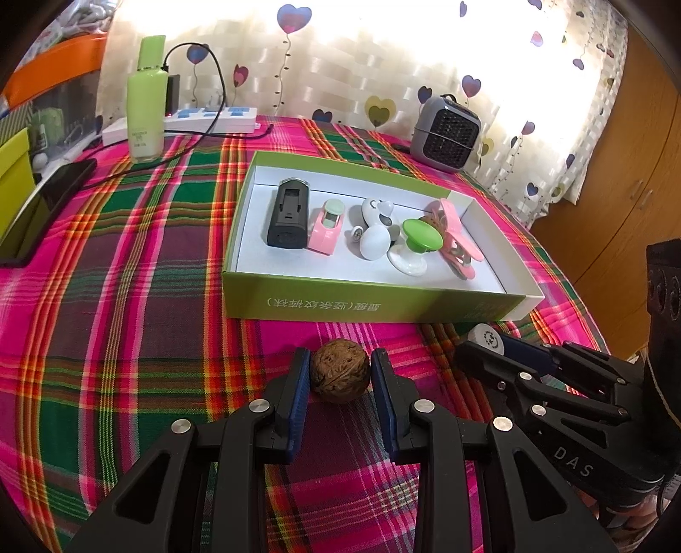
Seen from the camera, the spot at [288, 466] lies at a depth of nine centimetres.
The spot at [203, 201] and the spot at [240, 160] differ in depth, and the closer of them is the spot at [203, 201].
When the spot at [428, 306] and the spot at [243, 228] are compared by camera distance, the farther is the spot at [243, 228].
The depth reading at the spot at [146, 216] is sixteen centimetres.
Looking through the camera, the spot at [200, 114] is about twenty-eight centimetres away.
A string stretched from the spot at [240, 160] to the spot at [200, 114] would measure fifteen centimetres.
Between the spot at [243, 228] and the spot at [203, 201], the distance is six centimetres.
